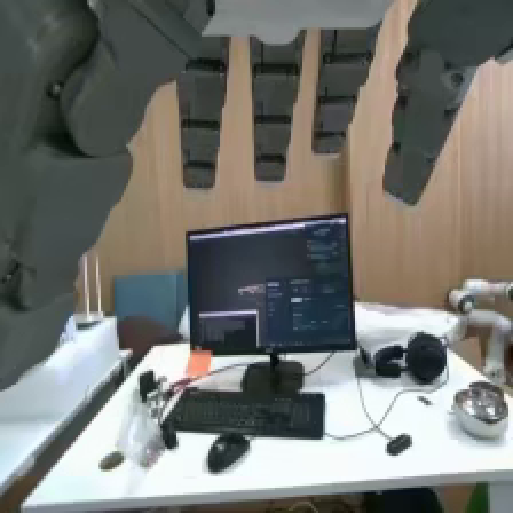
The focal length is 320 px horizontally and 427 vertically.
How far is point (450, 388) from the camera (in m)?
0.913
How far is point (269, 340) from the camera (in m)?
1.024
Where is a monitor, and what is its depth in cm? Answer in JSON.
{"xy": [273, 289], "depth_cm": 102.7}
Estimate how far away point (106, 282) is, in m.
2.840
